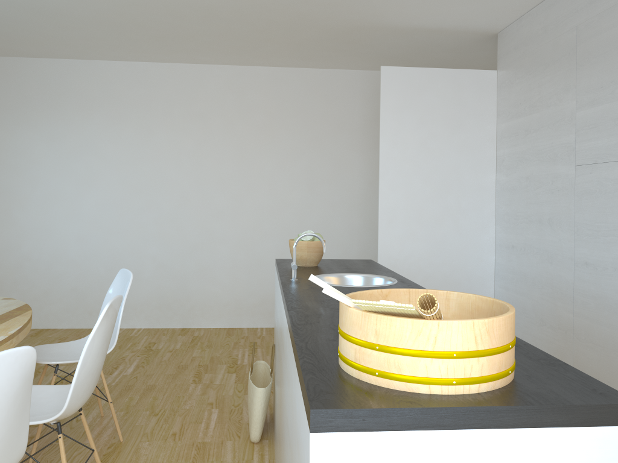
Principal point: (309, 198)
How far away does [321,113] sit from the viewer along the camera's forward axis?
220 inches

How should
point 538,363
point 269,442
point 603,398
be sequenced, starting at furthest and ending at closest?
1. point 269,442
2. point 538,363
3. point 603,398

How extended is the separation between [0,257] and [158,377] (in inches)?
98.4

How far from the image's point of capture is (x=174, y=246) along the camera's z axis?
17.8ft

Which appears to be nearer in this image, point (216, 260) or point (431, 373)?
point (431, 373)

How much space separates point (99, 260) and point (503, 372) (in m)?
5.01

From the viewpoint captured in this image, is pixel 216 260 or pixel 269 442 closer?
pixel 269 442

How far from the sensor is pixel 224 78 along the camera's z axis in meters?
5.50

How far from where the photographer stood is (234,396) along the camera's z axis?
3.56m

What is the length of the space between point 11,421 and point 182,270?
399cm

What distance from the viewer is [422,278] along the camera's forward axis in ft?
14.0

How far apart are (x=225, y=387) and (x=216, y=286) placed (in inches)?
71.9

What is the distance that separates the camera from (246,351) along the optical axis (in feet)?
15.2

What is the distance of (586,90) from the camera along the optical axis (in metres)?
3.14

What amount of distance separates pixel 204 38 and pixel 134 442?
3209 millimetres

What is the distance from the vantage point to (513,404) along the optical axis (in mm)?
949

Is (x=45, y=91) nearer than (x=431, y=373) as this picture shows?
No

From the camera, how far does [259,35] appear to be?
4508mm

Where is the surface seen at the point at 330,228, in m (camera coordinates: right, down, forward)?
(0.22, 0.32, 5.58)

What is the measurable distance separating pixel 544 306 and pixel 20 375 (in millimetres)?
3168

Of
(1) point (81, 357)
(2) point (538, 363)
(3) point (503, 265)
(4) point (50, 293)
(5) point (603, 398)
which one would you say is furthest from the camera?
(4) point (50, 293)

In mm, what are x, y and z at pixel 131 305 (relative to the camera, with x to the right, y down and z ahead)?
(-1795, 1087, 5395)

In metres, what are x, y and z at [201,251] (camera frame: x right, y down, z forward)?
(-1.10, 0.55, 5.46)
